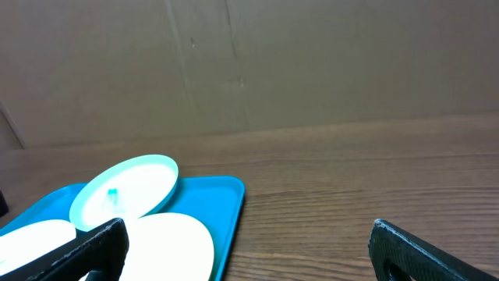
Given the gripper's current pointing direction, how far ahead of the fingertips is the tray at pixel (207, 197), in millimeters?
275 millimeters
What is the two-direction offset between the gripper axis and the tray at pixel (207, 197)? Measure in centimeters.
left 7.0 centimeters; down 19.5 centimeters
